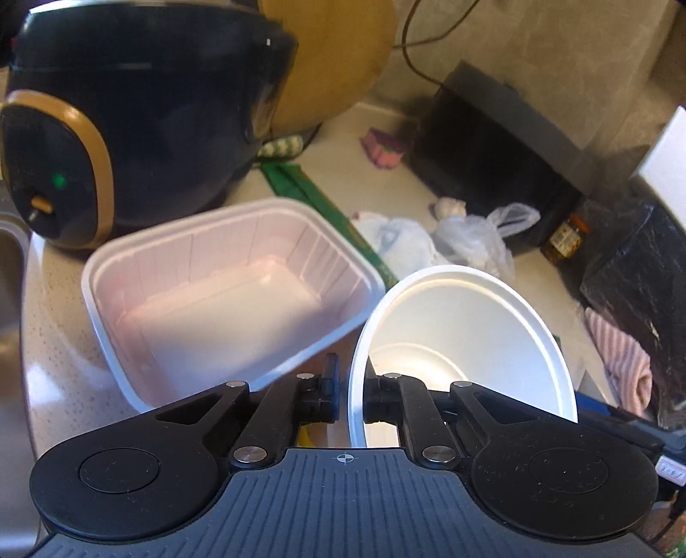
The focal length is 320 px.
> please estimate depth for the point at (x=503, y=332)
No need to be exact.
Maybe 175 millimetres.
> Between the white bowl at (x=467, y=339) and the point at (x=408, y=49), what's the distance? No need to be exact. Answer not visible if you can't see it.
Approximately 575 millimetres.
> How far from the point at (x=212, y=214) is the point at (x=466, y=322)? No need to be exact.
roughly 176 millimetres
